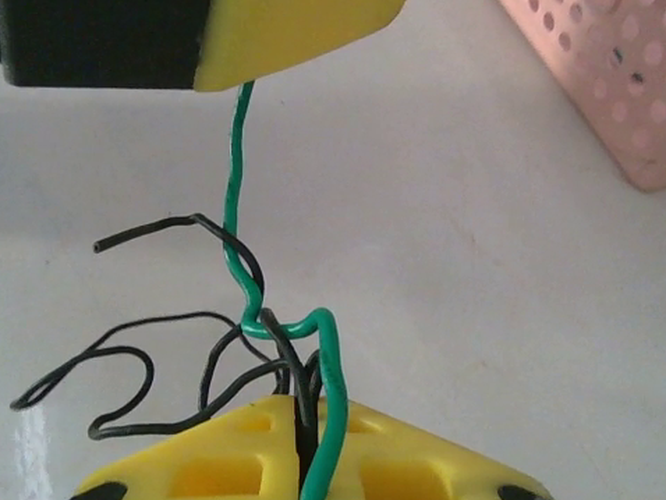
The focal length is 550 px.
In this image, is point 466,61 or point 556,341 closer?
point 556,341

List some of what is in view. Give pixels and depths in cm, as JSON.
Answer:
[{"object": "pink basket", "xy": [640, 75], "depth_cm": 20.9}]

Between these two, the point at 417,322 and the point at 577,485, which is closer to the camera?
the point at 577,485

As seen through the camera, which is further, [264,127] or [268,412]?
[264,127]

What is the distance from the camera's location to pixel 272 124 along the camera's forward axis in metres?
0.255

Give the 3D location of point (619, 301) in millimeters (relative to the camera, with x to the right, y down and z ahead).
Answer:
(107, 19, 211)

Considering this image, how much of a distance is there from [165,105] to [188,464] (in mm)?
224

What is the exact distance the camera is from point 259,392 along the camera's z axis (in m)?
0.194

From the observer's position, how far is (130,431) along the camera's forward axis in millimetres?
186

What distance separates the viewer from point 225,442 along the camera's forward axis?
0.245 feet

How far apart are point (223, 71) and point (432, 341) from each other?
0.146 meters

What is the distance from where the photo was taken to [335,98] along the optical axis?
0.263 meters

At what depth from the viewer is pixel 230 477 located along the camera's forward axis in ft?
0.241

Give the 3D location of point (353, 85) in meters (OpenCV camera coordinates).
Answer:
(0.010, -0.081, 0.267)

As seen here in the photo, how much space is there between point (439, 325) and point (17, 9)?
16.9 cm

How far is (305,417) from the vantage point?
0.272 ft

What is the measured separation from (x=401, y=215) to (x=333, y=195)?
30 mm

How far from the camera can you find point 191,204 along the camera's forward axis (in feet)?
0.765
